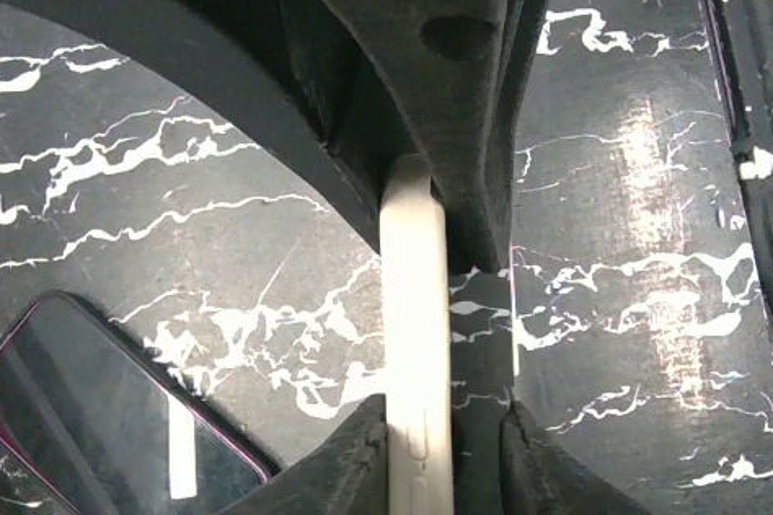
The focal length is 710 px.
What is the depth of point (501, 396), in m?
0.32
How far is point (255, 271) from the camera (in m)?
0.33
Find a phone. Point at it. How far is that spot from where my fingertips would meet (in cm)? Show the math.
Where the fingertips would meet: at (447, 410), depth ≈ 14.9 cm
Phone: at (128, 448), depth ≈ 32.1 cm
Forward = object depth − fingertip depth = 32.1 − 14.9 = 17.2 cm
Right of the fingertips ≈ -14.9 cm
Down from the fingertips ≈ 3.9 cm
Total distance = √(forward² + right² + down²) = √(17.2² + (-14.9)² + 3.9²) = 23.1 cm
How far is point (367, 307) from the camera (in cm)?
32.7
